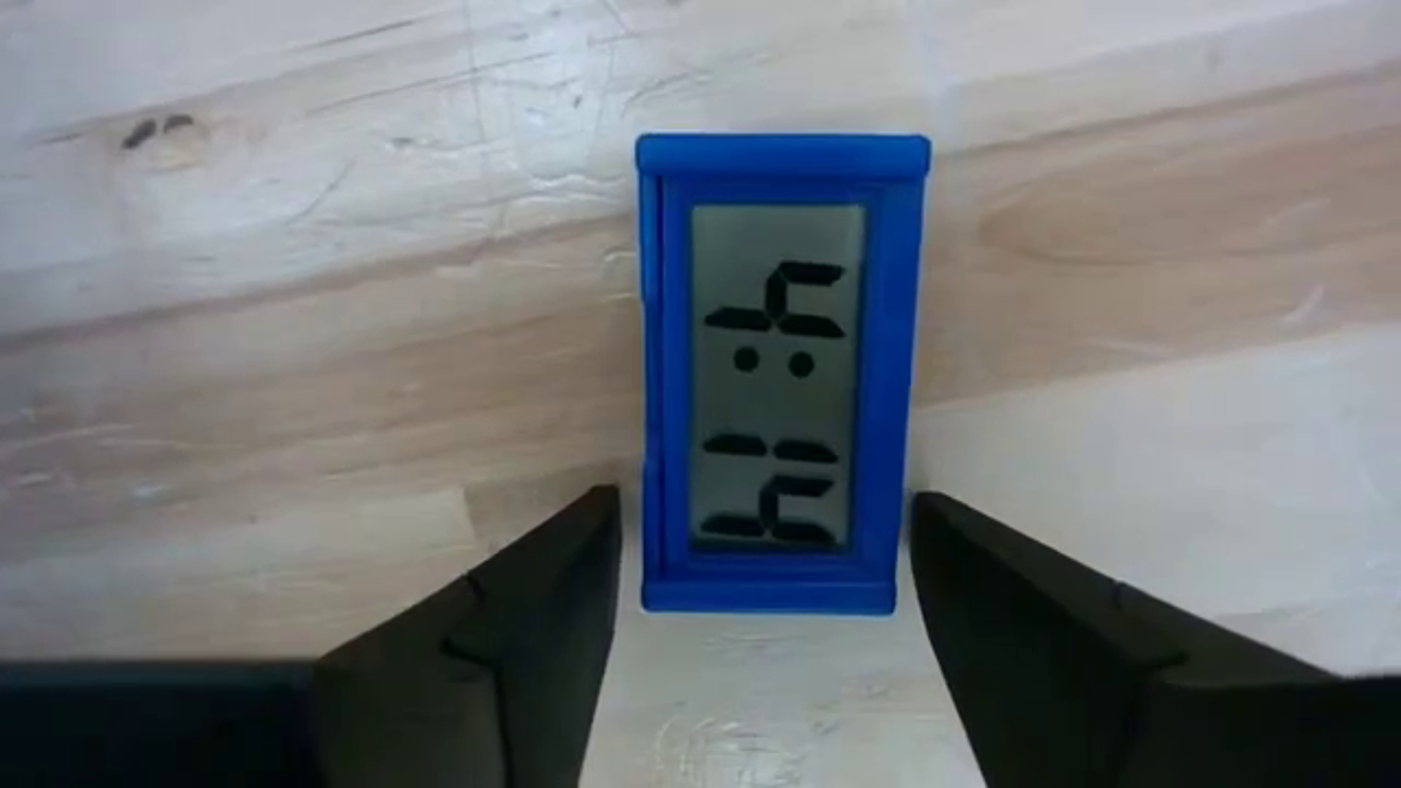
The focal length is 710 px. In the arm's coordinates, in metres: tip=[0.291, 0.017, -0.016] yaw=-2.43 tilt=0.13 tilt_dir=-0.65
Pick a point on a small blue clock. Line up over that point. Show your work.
Small blue clock: pixel (780, 215)
Spot straight below the gripper: (769, 519)
Error right in the picture ≈ -0.001 m
Error up in the picture ≈ 0.045 m
Picture right, in the arm's axes = (cos(yaw), sin(yaw)) = (cos(-2.43), sin(-2.43)) = (-0.757, -0.653)
Picture up, in the arm's axes = (-sin(yaw), cos(yaw)) = (0.653, -0.757)
Move = error right · picture right + error up · picture up = -0.001 · (-0.757, -0.653) + 0.045 · (0.653, -0.757) = (0.030, -0.033) m
Goal = tip + move = (0.291, 0.017) + (0.030, -0.033) = (0.321, -0.016) m
Distance to move = √(0.030² + (-0.033)²) = 0.045 m
Lined up to begin with (within 0.02 m)? 0.045 ≥ 0.02, so no
